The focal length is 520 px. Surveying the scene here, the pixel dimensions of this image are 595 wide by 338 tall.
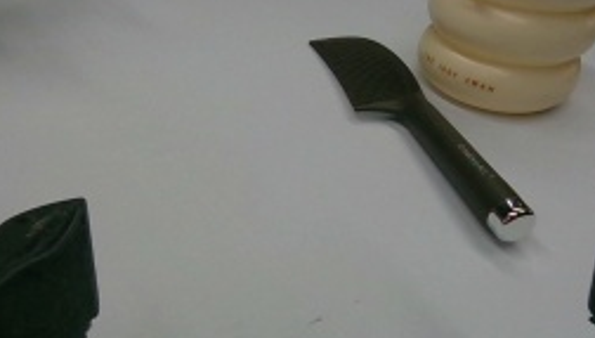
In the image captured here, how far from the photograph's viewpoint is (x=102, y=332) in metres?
0.18

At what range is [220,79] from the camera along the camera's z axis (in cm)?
33.2

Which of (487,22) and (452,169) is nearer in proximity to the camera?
(452,169)

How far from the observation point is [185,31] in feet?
1.26

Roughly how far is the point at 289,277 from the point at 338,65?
0.610ft

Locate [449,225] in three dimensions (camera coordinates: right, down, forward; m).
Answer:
(0.071, 0.026, 0.238)

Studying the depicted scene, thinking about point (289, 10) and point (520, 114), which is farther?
point (289, 10)

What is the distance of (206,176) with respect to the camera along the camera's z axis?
25.5 cm

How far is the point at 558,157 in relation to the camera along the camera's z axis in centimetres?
28.6

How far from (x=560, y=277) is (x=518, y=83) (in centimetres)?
12.7

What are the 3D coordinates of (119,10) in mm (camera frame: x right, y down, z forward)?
(-139, -124, 405)

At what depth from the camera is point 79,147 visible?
26.6cm

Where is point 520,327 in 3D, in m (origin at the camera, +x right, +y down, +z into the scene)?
(0.086, 0.061, 0.195)

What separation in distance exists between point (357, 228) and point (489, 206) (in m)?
0.06

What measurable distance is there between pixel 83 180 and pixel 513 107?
243mm

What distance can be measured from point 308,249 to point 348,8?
0.28 metres

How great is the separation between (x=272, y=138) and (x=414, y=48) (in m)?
0.16

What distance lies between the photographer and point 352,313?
0.20m

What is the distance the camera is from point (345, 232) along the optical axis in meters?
0.23

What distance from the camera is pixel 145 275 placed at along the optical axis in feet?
0.67

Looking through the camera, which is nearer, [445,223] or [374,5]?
[445,223]

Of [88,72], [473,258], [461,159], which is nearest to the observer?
[473,258]

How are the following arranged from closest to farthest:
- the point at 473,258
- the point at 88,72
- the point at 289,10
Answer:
the point at 473,258 < the point at 88,72 < the point at 289,10
